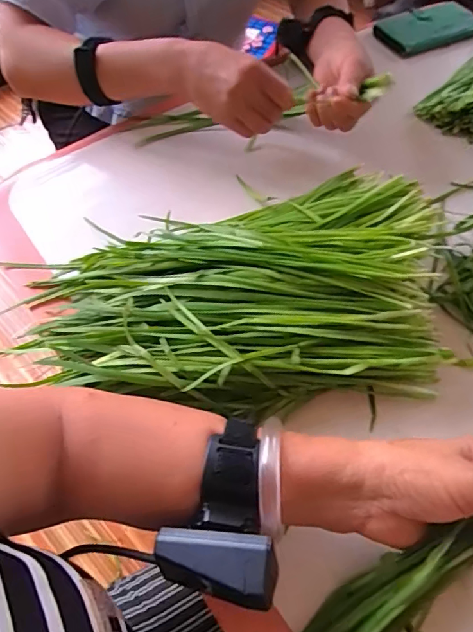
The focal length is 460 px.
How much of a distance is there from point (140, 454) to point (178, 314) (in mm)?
116

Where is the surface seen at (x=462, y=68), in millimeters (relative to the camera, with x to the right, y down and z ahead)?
(336, -368, 666)

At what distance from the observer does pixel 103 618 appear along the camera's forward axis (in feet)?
0.728

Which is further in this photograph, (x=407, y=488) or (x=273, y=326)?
(x=273, y=326)

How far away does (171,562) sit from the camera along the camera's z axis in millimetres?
265

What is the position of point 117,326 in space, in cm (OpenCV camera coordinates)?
(-9.5, 0.7, 36.3)

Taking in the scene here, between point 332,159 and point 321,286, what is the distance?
0.782 ft

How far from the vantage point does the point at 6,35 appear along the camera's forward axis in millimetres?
499

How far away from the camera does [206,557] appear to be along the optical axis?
0.262 metres

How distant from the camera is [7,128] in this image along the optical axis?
1526 millimetres

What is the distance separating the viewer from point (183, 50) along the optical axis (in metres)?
0.442

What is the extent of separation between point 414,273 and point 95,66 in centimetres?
37.7

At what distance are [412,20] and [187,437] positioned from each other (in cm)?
74.3

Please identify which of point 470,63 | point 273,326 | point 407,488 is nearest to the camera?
point 407,488

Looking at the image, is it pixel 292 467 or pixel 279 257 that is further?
pixel 279 257

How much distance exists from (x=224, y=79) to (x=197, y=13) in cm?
31.8

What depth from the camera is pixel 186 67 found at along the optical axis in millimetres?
454

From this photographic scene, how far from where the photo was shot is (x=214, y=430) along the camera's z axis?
29.6 cm

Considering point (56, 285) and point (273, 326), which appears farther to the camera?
point (56, 285)

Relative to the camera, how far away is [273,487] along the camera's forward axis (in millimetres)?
267

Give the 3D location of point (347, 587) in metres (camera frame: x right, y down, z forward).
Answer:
(0.070, 0.169, 0.294)

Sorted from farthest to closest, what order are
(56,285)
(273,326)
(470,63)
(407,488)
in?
(470,63), (56,285), (273,326), (407,488)

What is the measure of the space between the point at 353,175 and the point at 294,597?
379mm
